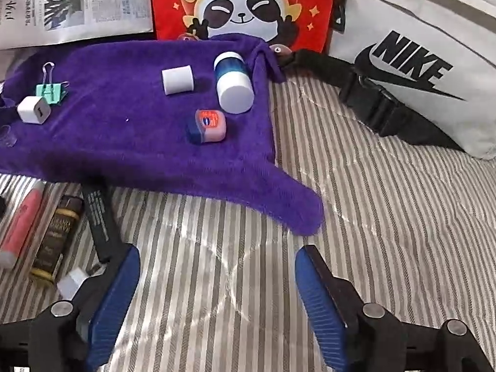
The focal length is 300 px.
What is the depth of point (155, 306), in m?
0.185
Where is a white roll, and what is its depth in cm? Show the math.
Location: (177, 79)
Endpoints: (162, 82), (193, 77)
Size in pixels = √((193 - 162)² + (82 - 77)²) = 31 px
True size ≈ 3.4 cm
Depth = focal length × true size / size in pixels = 300 × 3.4 / 31 = 32.9 cm
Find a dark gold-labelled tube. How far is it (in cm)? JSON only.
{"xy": [56, 236], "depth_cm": 21.0}
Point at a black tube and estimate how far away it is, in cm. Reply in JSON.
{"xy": [100, 220], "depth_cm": 21.9}
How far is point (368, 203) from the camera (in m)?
0.236
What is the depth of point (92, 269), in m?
0.194
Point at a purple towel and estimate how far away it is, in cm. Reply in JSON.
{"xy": [132, 127], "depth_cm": 29.8}
